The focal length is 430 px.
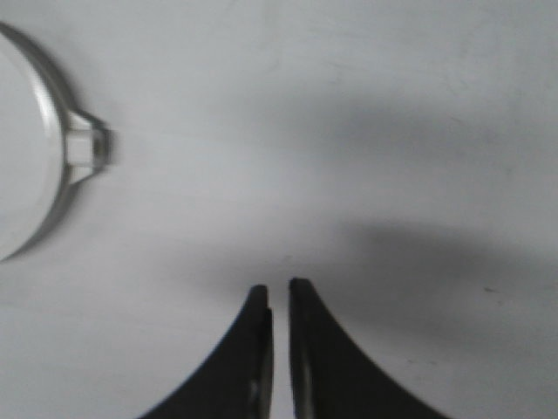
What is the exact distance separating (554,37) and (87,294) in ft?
0.862

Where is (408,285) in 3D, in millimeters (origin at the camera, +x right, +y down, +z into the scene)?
(70, 45, 227)

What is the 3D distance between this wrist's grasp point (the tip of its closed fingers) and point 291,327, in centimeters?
0.4

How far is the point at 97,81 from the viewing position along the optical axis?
202mm

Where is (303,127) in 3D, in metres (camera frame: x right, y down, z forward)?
(0.014, -0.035, 0.210)

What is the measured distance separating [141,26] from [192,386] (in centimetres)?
17.5

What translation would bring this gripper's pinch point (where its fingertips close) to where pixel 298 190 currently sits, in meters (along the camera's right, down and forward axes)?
(0.008, -0.036, 0.099)

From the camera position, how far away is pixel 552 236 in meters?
0.224

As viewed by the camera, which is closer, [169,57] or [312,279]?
[169,57]

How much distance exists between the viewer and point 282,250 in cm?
22.1

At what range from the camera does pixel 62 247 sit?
0.713 ft

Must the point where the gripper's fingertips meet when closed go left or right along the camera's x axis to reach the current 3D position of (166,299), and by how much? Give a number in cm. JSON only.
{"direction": "left", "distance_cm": 6.0}

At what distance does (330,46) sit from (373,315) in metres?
0.139

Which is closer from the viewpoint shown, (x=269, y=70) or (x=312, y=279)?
(x=269, y=70)

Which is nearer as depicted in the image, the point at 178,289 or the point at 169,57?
the point at 169,57

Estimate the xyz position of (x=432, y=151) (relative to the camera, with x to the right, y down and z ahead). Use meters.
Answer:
(0.078, -0.024, 0.215)

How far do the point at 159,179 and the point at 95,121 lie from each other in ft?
0.131

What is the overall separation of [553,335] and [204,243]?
19.4 cm

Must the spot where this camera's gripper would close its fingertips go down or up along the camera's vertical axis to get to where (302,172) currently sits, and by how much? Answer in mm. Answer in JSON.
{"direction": "up", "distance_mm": 45}

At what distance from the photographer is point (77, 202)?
0.701 feet

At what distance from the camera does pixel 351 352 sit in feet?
0.263

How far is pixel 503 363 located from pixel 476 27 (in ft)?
0.578

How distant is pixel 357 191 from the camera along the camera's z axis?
0.217 m

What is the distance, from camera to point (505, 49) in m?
0.207

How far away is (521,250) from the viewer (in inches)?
8.86
